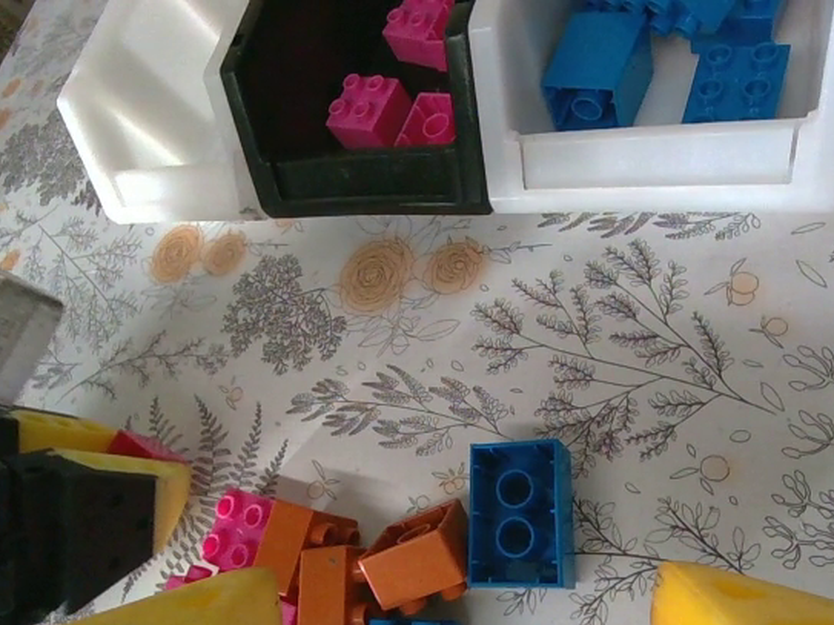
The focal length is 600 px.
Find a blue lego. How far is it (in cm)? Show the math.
Location: (516, 512)
Edge pixels: (520, 441), (520, 587)
Span in the image = 587 - 441 = 146 px
Physical span ≈ 4.8 cm
Distance = focal length · physical span / span in the image = 600 · 4.8 / 146 = 19.7 cm
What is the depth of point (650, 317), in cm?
22.8
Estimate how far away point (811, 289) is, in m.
0.208
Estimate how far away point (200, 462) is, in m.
0.292
